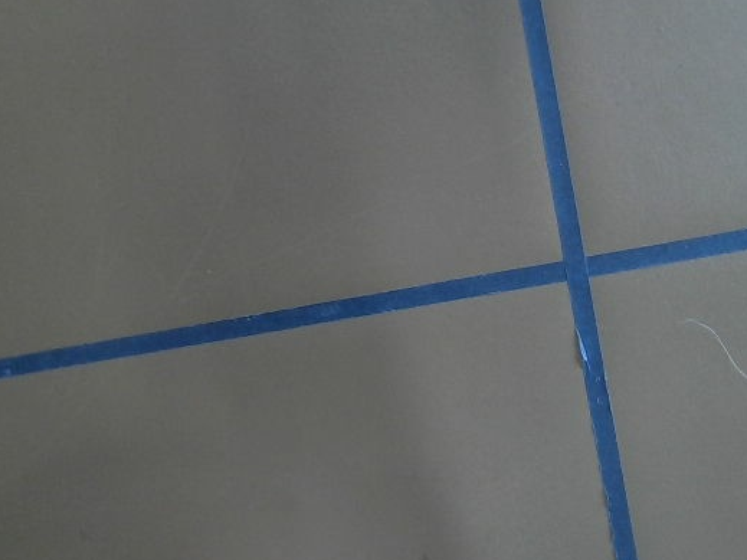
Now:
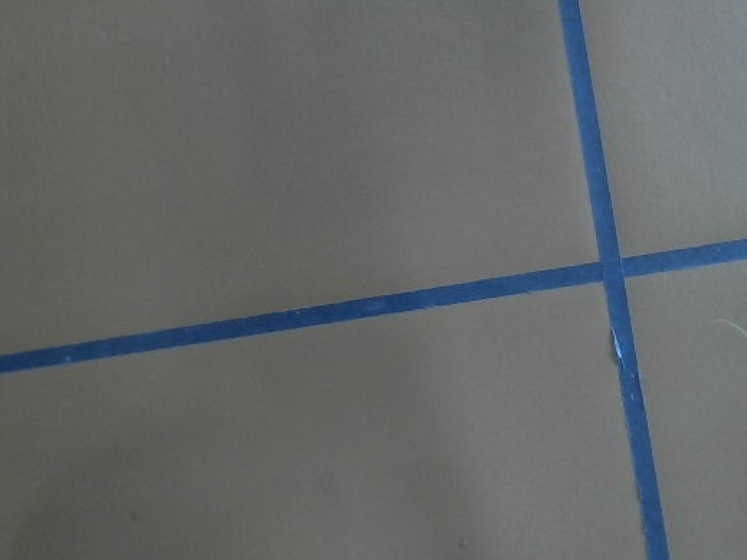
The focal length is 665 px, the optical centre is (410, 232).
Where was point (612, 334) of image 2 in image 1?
[577, 336]
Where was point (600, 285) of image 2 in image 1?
[564, 285]
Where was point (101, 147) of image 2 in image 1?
[36, 148]
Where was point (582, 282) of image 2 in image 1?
[545, 283]
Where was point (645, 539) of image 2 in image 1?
[613, 546]
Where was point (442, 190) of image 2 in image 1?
[398, 188]
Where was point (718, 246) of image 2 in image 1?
[686, 243]
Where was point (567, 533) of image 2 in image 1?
[533, 542]
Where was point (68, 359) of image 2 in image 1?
[7, 372]
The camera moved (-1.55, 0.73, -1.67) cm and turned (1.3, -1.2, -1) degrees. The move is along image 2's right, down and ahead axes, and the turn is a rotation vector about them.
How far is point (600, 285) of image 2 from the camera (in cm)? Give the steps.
Match in image 1: (564, 285)
Lens distortion: small
Without the rotation = (564, 285) rotated by (-1.3, 1.2, 1) degrees = (578, 303)
Parallax in x = 578 - 600 = -22 px
Pixels from centre = 578 - 410 = 168 px
Depth = (focal length × move right - pixels from centre × move ahead) / parallax = (665 × (-1.55) - 168 × (-1.67)) / (-22) = (-1030.75 - (-280.56)) / (-22) = -750.19 / (-22) = 34.1 cm
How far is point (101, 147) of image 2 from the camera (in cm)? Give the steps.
Match in image 1: (36, 148)
Lens distortion: small
Without the rotation = (36, 148) rotated by (-1.3, 1.2, 1) degrees = (56, 158)
Parallax in x = 56 - 101 = -45 px
Pixels from centre = 56 - 410 = -354 px
Depth = (focal length × move right - pixels from centre × move ahead) / parallax = (665 × (-1.55) - (-354) × (-1.67)) / (-45) = (-1030.75 - 591.18) / (-45) = -1621.93 / (-45) = 36.0 cm
